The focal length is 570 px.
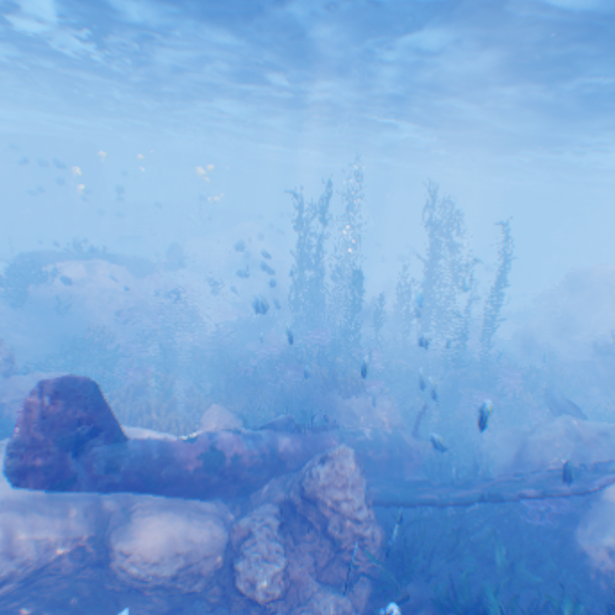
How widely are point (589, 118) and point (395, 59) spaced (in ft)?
39.8

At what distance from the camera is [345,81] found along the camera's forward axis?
2646 cm

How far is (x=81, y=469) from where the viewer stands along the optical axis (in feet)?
30.6

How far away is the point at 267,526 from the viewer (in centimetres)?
980

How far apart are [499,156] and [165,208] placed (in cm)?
2873

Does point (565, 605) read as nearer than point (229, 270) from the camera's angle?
Yes

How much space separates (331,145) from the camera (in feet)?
159

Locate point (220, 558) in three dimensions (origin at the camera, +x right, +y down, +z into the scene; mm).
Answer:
(-1566, 4566, 10084)

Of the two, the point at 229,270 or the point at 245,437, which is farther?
the point at 229,270

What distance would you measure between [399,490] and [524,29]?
1427cm

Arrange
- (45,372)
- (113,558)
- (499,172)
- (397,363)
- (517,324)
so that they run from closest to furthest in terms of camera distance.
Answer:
(113,558) → (45,372) → (397,363) → (517,324) → (499,172)

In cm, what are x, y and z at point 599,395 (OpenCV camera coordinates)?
(1204, 371, 2332)

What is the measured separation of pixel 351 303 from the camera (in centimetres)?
2269

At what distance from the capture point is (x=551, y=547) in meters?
12.0

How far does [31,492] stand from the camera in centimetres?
1065

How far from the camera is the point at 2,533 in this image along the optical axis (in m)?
9.80

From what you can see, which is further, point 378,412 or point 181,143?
point 181,143

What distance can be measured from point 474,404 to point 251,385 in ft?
28.1

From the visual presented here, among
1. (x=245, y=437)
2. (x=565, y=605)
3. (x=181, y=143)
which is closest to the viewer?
(x=565, y=605)

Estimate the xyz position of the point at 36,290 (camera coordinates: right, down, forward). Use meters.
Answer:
(-11.73, -0.65, 24.93)

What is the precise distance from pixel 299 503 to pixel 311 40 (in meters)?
16.8

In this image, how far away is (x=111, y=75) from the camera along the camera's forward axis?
101ft

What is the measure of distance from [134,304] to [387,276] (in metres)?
57.0
